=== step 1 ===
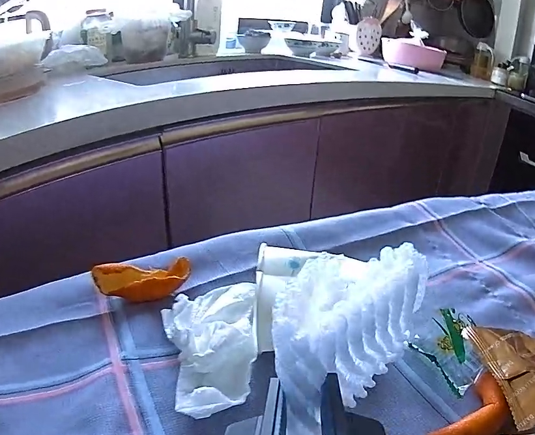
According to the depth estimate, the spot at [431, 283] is 33.4 centimetres from the camera.
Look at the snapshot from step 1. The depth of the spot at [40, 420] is 18.9 centimetres.
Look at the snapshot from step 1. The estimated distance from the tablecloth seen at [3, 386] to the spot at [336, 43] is 140.5 centimetres.
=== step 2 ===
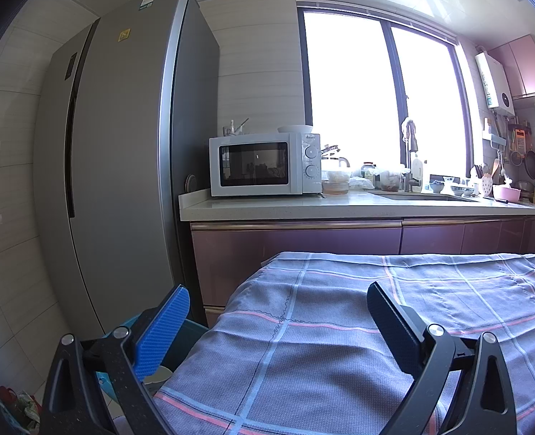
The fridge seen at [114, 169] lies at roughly 60.6 centimetres from the camera.
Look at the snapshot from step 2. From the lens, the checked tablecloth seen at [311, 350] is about 20.4 centimetres away.
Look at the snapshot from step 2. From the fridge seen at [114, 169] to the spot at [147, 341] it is 74.7 centimetres.
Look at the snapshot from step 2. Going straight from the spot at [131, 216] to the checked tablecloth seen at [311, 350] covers 67.3 centimetres.
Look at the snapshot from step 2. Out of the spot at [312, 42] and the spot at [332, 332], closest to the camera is the spot at [332, 332].
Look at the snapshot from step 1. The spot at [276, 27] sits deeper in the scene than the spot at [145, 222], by 71.9 centimetres.
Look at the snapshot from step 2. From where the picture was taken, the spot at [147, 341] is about 6.7 centimetres away.
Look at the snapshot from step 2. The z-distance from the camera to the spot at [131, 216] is 63.3 centimetres.
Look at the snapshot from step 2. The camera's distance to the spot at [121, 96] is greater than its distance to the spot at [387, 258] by 11.5 centimetres.
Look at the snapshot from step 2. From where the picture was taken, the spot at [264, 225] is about 70.6 centimetres away.
